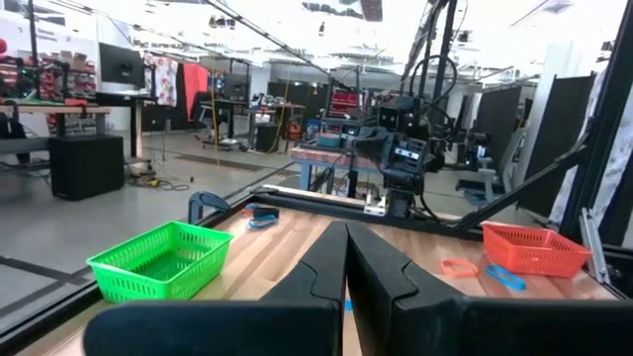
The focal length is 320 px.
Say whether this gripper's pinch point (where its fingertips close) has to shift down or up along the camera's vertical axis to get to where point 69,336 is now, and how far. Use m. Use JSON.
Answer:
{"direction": "down", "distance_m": 0.141}

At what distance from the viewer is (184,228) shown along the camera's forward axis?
1.608 ft

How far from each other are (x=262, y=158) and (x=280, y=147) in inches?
19.99

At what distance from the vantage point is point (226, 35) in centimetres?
484.9

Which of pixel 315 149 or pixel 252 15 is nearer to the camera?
pixel 315 149

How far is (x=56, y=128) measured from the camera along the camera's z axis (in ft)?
10.593

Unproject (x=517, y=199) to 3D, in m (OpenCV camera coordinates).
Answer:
(0.435, 0.041, 0.694)

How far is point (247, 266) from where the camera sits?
0.508 metres

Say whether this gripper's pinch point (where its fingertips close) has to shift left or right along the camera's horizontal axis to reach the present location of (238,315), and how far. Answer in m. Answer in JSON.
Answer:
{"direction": "left", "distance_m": 0.019}

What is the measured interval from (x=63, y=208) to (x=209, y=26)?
332.9 centimetres

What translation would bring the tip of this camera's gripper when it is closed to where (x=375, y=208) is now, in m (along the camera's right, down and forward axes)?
(0.133, 0.050, 0.701)

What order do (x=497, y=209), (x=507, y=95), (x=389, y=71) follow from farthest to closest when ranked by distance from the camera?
(x=389, y=71), (x=507, y=95), (x=497, y=209)

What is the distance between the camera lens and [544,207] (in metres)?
3.545

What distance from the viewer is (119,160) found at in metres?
3.425

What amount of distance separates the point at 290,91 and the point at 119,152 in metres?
2.676

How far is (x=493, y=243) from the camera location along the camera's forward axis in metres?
0.605

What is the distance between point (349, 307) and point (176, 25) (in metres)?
5.477

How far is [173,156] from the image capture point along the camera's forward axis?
4.977 metres

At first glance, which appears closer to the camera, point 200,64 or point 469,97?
point 469,97

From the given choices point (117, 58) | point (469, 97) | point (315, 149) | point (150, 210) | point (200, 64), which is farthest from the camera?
point (200, 64)

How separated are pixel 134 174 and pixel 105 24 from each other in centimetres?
233.7

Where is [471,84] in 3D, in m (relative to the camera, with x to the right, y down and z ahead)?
(2.145, -1.350, 4.473)

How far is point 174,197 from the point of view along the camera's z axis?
3.456 m

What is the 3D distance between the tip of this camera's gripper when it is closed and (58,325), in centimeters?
39.1

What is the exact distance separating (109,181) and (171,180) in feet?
2.194

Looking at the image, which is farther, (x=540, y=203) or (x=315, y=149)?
(x=540, y=203)

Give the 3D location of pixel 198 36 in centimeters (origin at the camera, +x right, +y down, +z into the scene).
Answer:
(-183.5, -220.7, 485.9)
